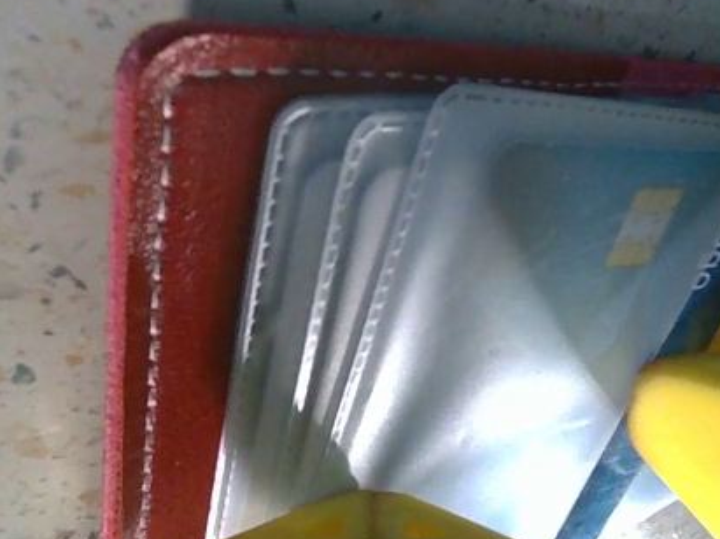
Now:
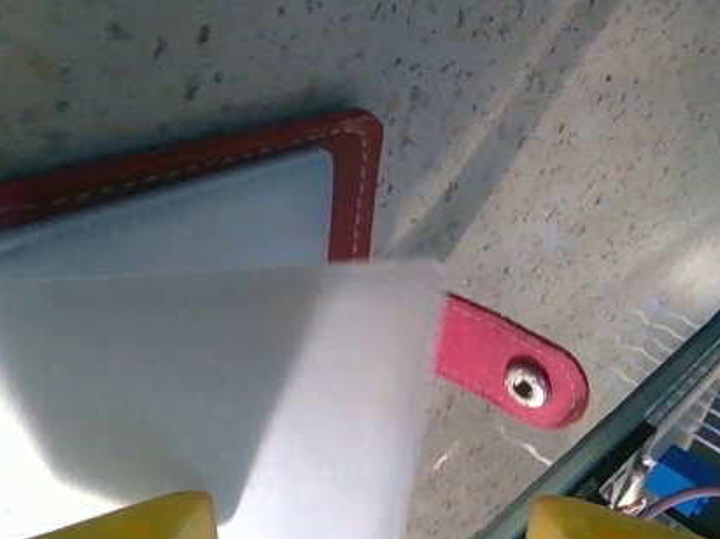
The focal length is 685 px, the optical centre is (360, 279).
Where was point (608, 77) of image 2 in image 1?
out of view
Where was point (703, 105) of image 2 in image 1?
out of view
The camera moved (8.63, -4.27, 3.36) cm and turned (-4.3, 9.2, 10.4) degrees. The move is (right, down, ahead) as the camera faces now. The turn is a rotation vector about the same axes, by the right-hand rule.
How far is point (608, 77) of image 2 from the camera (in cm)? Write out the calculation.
Match in image 1: out of view, so can't triangulate
Depth by eye ~ 17.7 cm
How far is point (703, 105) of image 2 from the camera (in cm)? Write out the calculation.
Match in image 1: out of view, so can't triangulate
Depth by eye ~ 24.0 cm
